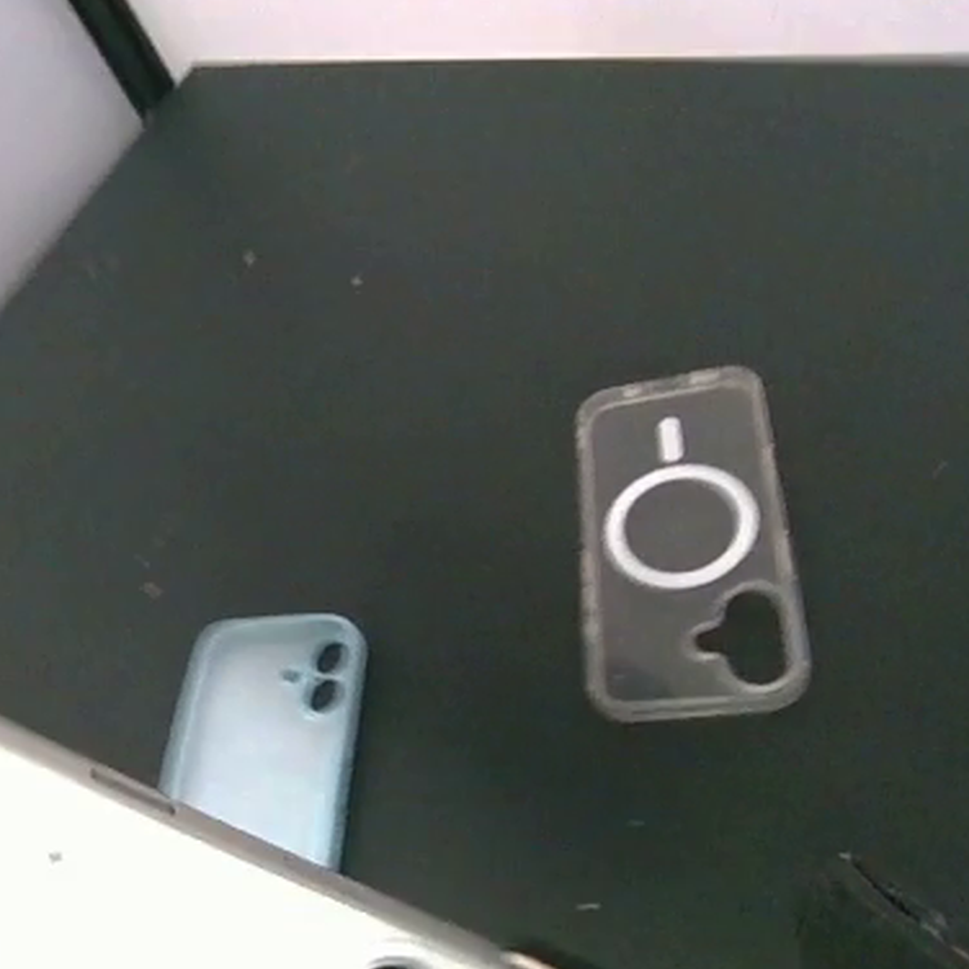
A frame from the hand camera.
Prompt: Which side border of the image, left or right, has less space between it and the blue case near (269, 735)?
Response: left

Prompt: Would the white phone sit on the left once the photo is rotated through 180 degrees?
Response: no

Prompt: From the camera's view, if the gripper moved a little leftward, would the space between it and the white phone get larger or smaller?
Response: smaller

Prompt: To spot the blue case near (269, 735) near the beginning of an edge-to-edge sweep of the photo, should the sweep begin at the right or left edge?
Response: left

